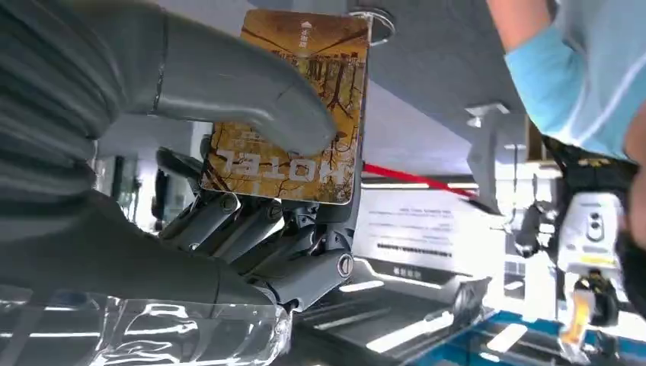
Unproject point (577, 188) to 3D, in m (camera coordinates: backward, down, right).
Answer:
(-1.539, 0.016, 1.199)

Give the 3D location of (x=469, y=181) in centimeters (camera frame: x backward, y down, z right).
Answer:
(-635.6, -8.2, 282.3)

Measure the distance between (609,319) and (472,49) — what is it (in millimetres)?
1666

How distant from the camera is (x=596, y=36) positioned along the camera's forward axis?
0.476m

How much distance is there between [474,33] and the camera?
1981 mm

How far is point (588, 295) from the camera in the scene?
1.345m

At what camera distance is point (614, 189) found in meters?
1.450

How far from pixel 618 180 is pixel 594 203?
0.522 feet

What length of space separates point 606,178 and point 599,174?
0.029 metres

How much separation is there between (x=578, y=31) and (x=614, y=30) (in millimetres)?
50

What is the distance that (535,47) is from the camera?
49.2cm

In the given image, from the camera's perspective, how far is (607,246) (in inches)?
54.72

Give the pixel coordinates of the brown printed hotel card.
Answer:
[346,103]

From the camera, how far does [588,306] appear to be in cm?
133.9

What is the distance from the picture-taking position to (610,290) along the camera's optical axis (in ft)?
4.568
